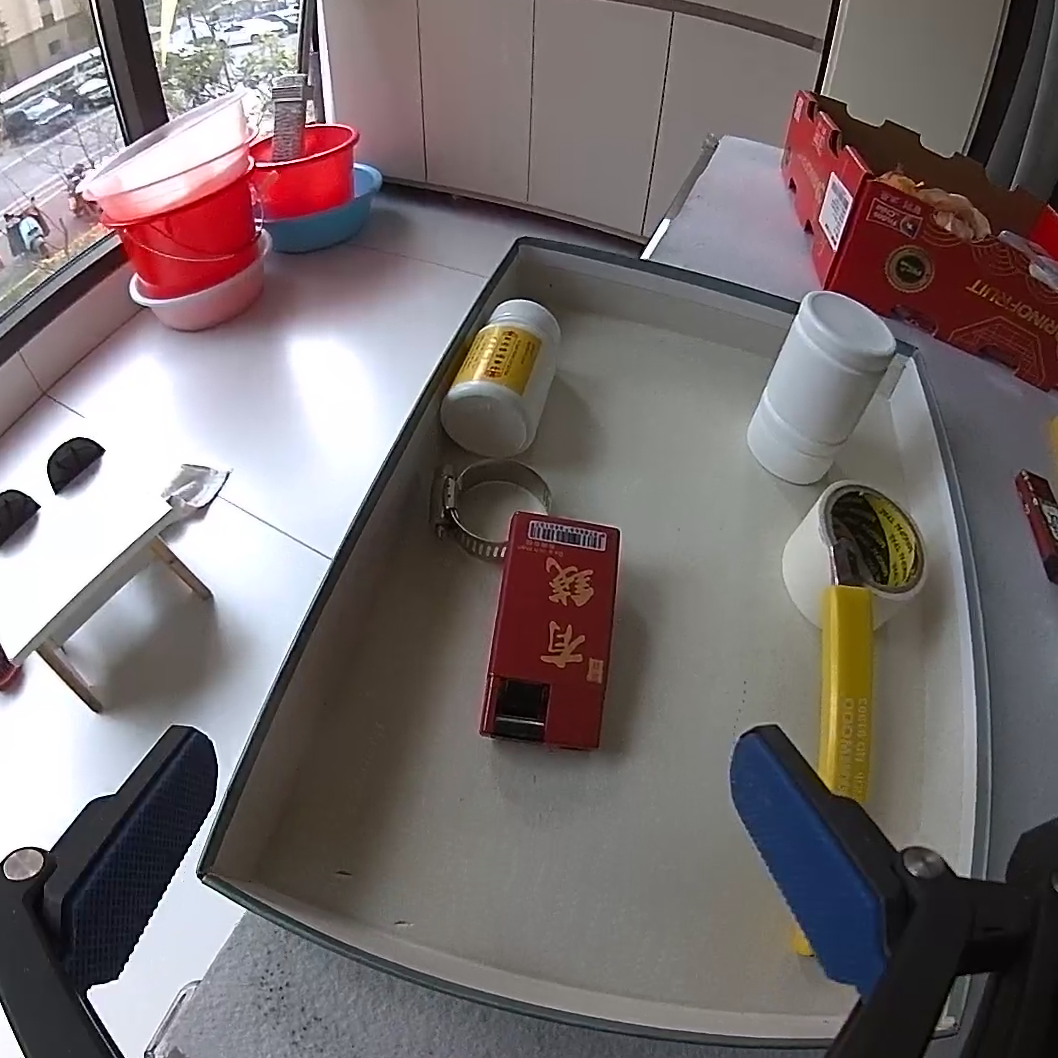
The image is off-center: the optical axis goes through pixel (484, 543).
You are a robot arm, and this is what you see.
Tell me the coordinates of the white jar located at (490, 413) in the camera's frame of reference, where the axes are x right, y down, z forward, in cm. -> (0.6, -4.9, 20.7)
